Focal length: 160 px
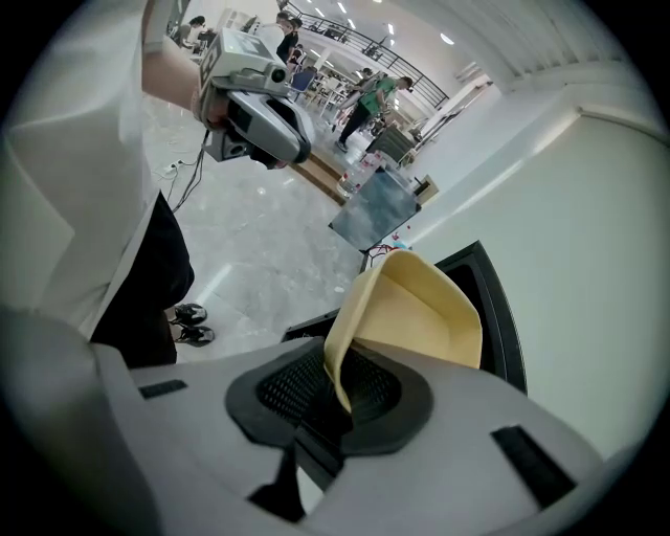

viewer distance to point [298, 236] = 1.42 m.
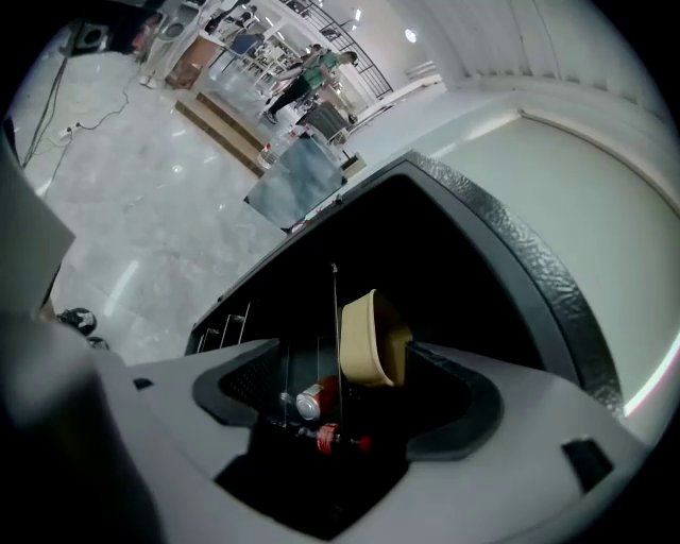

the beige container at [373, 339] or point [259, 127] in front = The beige container at [373, 339].
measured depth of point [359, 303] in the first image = 0.10 m.
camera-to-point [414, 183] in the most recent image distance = 0.13 m.
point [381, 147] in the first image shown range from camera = 2.05 m.
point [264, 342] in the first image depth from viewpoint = 0.87 m.
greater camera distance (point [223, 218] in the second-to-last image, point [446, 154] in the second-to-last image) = Point [446, 154] in the second-to-last image.
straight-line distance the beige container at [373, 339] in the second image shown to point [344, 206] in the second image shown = 0.15 m.
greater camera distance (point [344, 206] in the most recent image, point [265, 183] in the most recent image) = Point [265, 183] in the most recent image.
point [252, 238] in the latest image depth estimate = 1.22 m.
